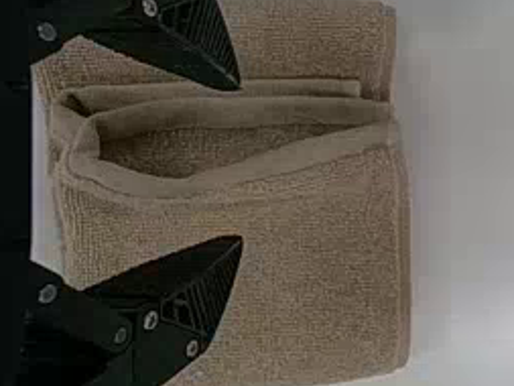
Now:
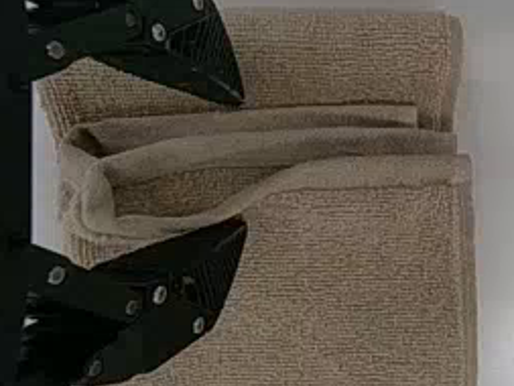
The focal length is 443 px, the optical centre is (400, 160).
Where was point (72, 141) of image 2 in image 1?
[60, 102]
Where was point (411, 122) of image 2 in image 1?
[355, 93]
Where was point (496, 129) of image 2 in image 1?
[426, 103]
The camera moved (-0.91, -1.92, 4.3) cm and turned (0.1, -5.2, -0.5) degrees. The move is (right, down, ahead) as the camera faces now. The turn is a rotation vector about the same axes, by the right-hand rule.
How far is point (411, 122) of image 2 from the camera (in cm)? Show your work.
In image 1: (355, 93)
Lens distortion: small
Corrected for the turn = (355, 93) rotated by (-0.1, 5.2, 0.5) degrees = (396, 94)
Parallax in y = 94 - 122 = -28 px
Pixels from centre = 94 - 160 = -66 px
Depth = (focal length * move down - pixels from centre * move ahead) / parallax = (443 * (-1.92) - (-66) * 4.3) / (-28) = (-850.56 - (-283.8)) / (-28) = -566.76 / (-28) = 20.2 cm
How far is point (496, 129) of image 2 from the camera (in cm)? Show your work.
In image 1: (426, 103)
Lens distortion: small
Corrected for the turn = (426, 103) rotated by (-0.1, 5.2, 0.5) degrees = (467, 104)
Parallax in x = 467 - 496 = -29 px
Pixels from centre = 467 - 400 = 67 px
Depth = (focal length * move right - pixels from centre * move ahead) / parallax = (443 * (-0.91) - 67 * 4.3) / (-29) = (-403.13 - 288.1) / (-29) = -691.23 / (-29) = 23.8 cm
